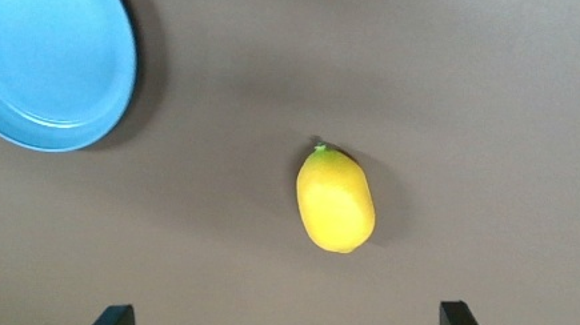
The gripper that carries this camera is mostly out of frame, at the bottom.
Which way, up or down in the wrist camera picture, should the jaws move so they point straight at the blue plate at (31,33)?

Up.

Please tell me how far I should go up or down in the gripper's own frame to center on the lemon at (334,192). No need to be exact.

0.02 m down.

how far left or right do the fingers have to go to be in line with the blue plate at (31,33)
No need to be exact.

0.25 m to the left.

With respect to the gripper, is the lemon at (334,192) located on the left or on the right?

Right.

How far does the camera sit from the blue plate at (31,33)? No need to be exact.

About 0.46 m.

